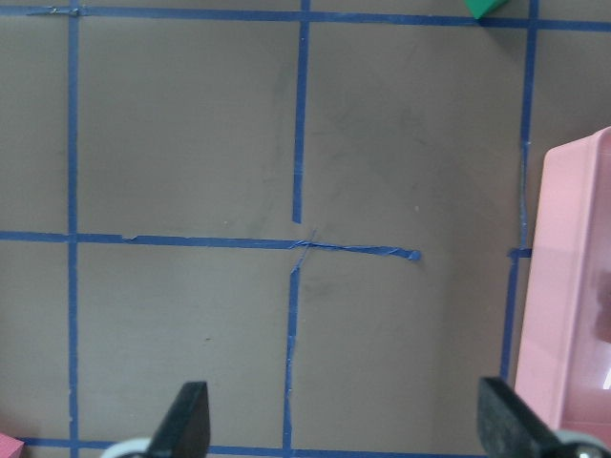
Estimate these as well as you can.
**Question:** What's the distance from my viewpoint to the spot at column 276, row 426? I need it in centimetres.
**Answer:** roughly 49.2 cm

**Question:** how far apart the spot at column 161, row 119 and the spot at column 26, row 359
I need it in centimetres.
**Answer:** roughly 30.6 cm

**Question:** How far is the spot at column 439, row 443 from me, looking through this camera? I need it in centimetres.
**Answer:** roughly 49.0 cm

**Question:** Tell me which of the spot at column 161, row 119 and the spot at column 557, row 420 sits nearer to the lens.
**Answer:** the spot at column 557, row 420

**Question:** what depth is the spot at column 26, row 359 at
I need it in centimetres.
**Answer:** roughly 49.1 cm

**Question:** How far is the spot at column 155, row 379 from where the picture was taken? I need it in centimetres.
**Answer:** roughly 49.0 cm

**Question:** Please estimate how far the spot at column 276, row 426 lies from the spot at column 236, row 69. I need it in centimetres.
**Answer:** roughly 38.9 cm

